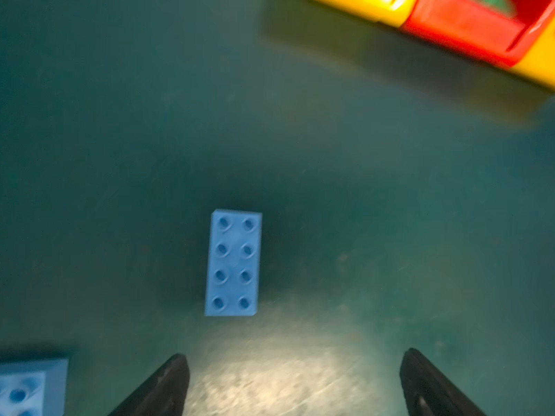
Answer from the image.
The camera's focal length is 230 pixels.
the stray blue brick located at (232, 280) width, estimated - 33 millimetres
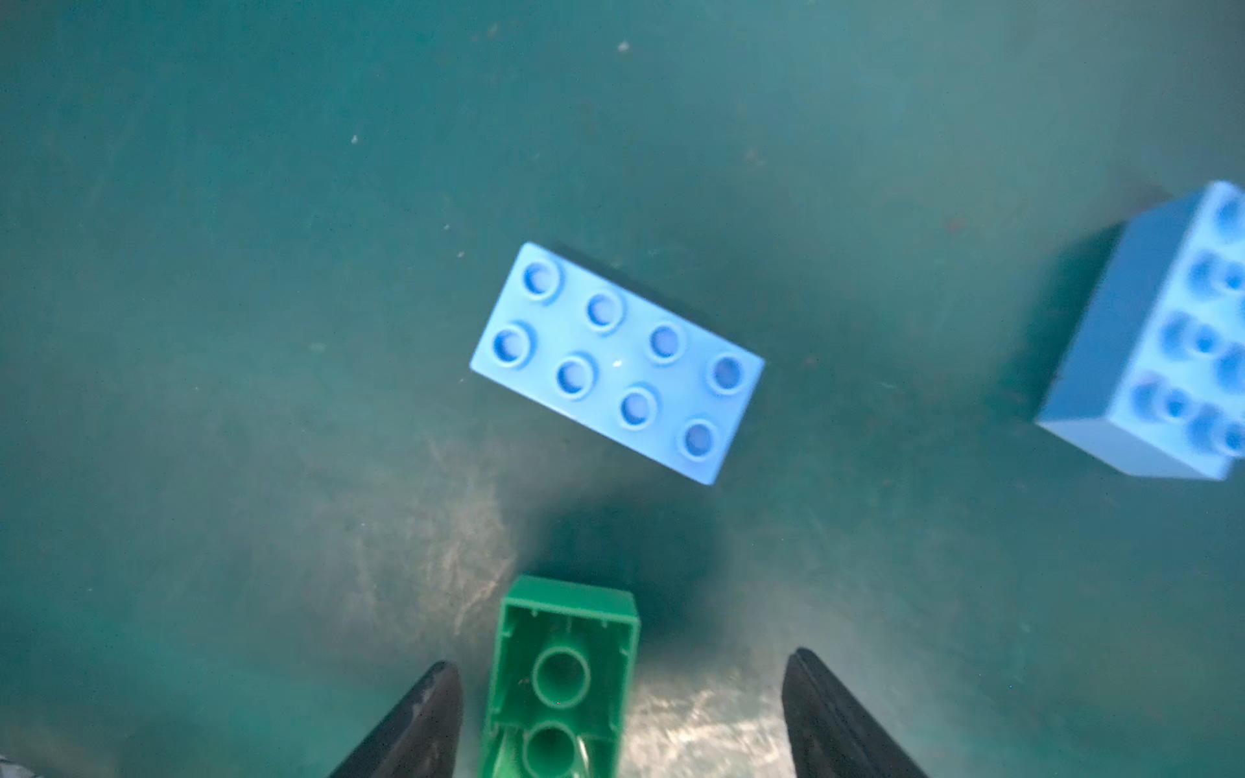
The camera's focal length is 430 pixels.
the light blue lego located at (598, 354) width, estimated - 32 millimetres
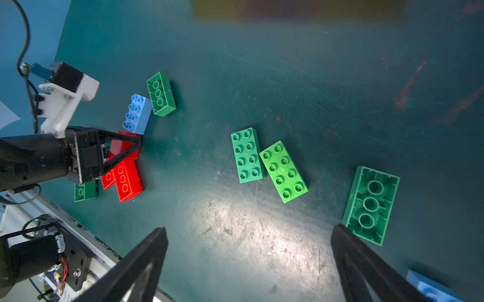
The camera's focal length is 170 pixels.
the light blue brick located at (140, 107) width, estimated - 39 millimetres
